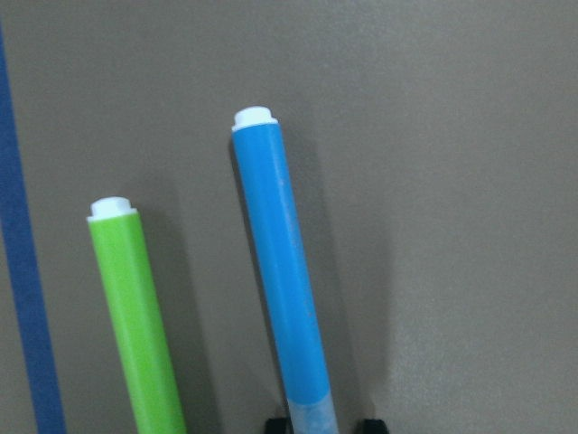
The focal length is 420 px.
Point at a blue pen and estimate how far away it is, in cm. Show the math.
Pixel: (257, 139)
Edges: (261, 276), (306, 267)
Apparent size = sqrt((306 - 261)^2 + (276 - 267)^2) = 46 px
Physical size ≈ 1.5 cm
Depth = focal length * physical size / apparent size = 420 * 1.5 / 46 = 13.7 cm
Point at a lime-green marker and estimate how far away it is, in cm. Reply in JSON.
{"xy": [115, 226], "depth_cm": 13.0}
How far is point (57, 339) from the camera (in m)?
0.146
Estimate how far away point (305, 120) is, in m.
0.145
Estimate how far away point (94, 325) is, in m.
0.146
